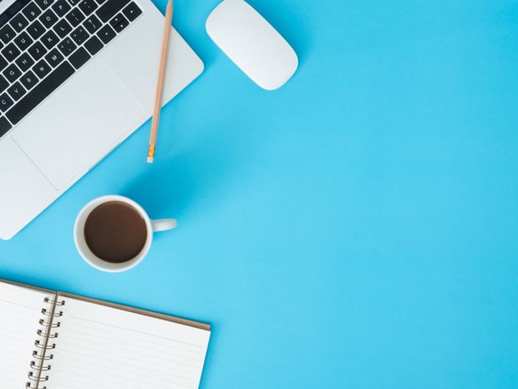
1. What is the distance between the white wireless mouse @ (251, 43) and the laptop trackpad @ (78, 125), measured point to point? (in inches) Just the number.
8
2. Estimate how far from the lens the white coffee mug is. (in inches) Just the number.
27
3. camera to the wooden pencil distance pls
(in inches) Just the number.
28
